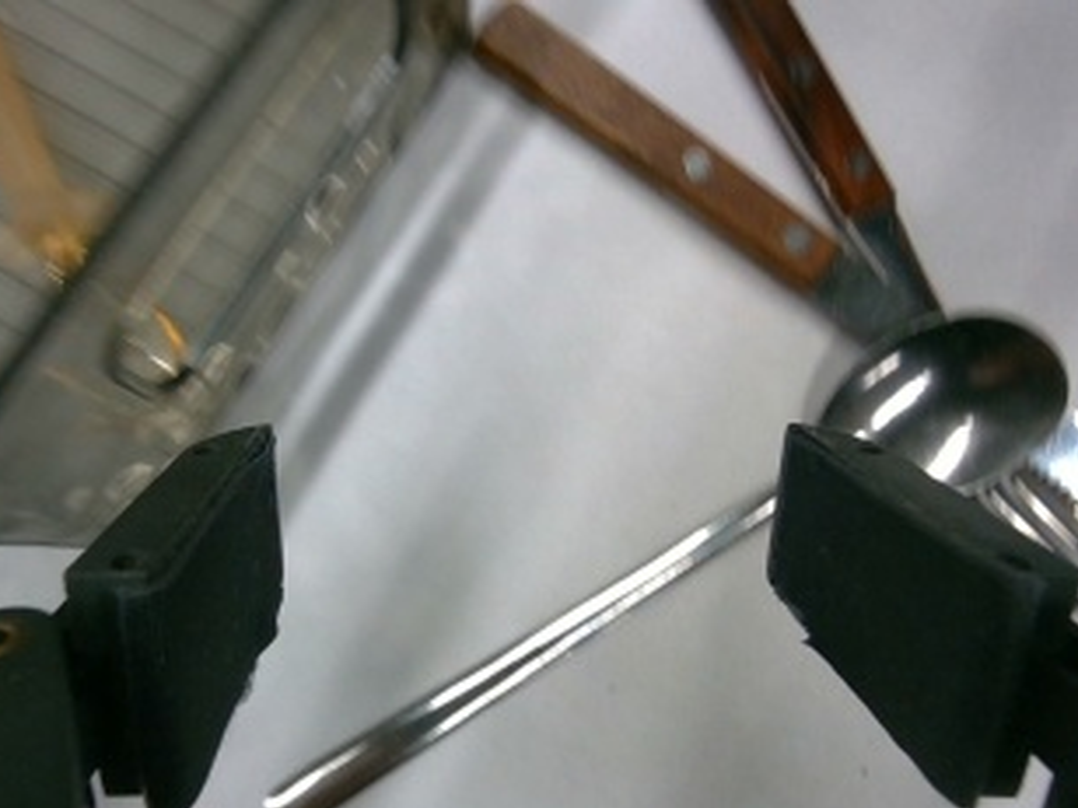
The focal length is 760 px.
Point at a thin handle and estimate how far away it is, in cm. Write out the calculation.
Pixel: (565, 78)
Endpoints: (639, 173), (678, 119)
Size in pixels = √((678 − 639)² + (173 − 119)²) = 67 px
True size ≈ 1.5 cm
Distance from the camera = focal length × true size ÷ size in pixels = 760 × 1.5 ÷ 67 = 17.0 cm
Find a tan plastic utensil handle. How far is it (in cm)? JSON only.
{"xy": [5, 117], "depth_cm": 17.1}
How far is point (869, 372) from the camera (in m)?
0.161
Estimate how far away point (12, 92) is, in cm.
17.5
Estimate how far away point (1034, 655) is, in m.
0.065
